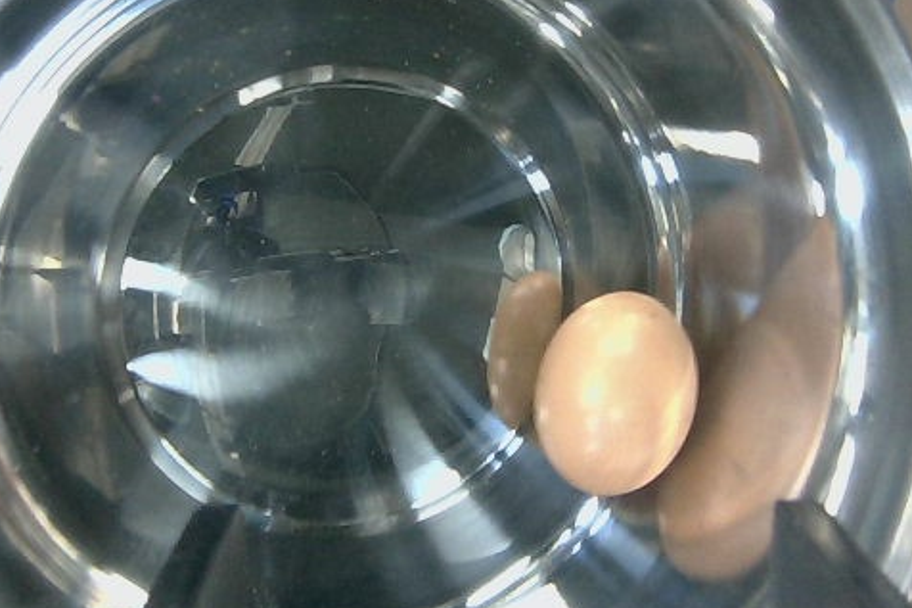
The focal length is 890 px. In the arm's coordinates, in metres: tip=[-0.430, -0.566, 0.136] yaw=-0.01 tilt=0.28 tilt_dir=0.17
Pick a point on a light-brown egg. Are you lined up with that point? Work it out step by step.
Light-brown egg: at (617, 374)
Spot straight below the gripper: (382, 384)
Offset right in the image ≈ 0.055 m
Offset up in the image ≈ 0.009 m
Image right, in the arm's axes = (cos(yaw), sin(yaw)) = (cos(-0.01), sin(-0.01)) = (1.000, -0.010)
Image up, in the arm's axes = (-sin(yaw), cos(yaw)) = (0.010, 1.000)
Move = offset right × image right + offset up × image up = 0.055 × (1.000, -0.010) + 0.009 × (0.010, 1.000) = (0.055, 0.008) m
Goal = tip + move = (-0.430, -0.566) + (0.055, 0.008) = (-0.375, -0.558) m
Distance to move = √(0.055² + 0.008²) = 0.056 m
Lined up (within 0.02 m)? 0.056 ≥ 0.02, so no
